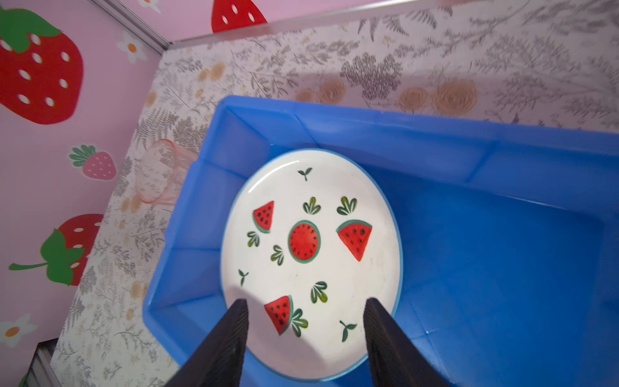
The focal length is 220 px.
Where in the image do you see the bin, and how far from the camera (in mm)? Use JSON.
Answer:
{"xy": [368, 134], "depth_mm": 183}

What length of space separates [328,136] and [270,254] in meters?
0.137

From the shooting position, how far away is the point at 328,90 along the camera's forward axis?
0.305 m

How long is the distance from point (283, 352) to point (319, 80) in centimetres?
31.4

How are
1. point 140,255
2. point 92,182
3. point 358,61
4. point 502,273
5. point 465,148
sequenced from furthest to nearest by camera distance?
point 92,182
point 140,255
point 358,61
point 502,273
point 465,148

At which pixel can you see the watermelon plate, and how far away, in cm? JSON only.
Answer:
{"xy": [302, 241], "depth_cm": 23.3}

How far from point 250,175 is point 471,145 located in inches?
9.42

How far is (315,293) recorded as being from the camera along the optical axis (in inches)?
8.43

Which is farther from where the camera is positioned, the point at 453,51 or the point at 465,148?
the point at 453,51

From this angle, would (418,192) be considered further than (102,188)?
No

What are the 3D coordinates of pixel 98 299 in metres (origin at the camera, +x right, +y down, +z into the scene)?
(-0.418, 0.209, 0.436)

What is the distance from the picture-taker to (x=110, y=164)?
54.1cm

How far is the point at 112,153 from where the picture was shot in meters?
0.542

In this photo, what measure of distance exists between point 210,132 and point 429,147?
0.713 feet

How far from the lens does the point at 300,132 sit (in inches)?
9.27

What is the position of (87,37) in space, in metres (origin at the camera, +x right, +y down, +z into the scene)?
(-0.475, -0.307, 0.471)

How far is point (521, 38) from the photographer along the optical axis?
217 mm

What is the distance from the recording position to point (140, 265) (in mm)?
403

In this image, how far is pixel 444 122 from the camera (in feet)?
0.461
